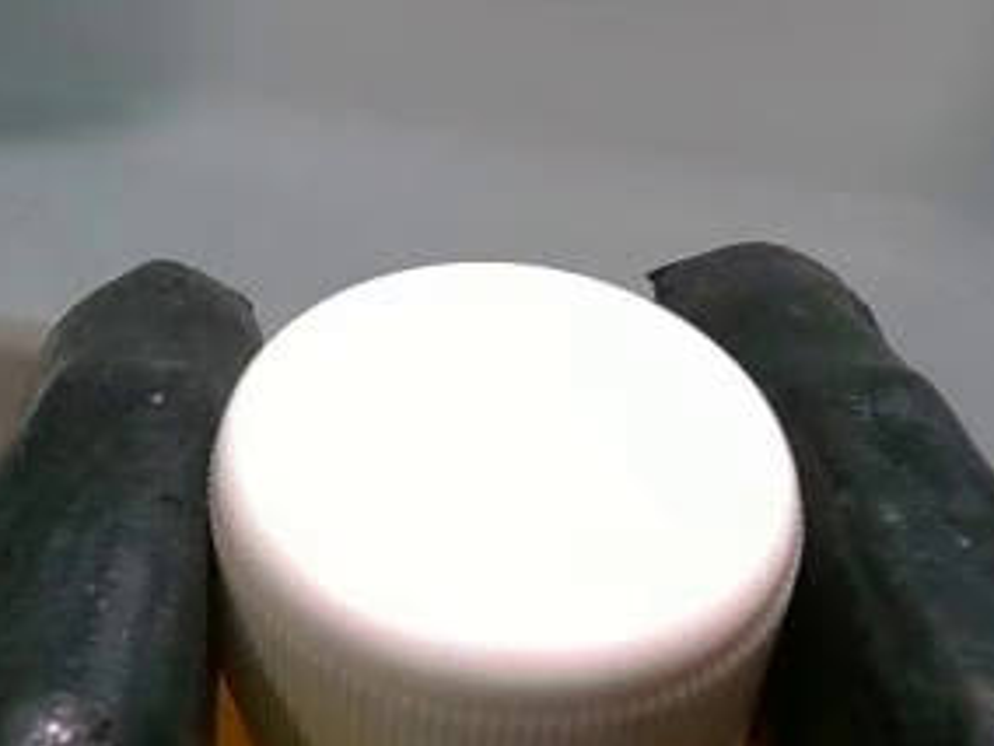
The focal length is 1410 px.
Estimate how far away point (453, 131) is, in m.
0.242
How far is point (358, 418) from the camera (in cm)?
6.8
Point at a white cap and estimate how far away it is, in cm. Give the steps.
Position in the image: (505, 495)
Opposite edges: (222, 565), (796, 565)
Apparent span = 796 − 222 = 574 px
Actual span ≈ 2.6 cm
Distance = focal length × actual span / apparent span = 1410 × 2.6 / 574 = 6.4 cm
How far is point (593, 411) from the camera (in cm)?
6.8
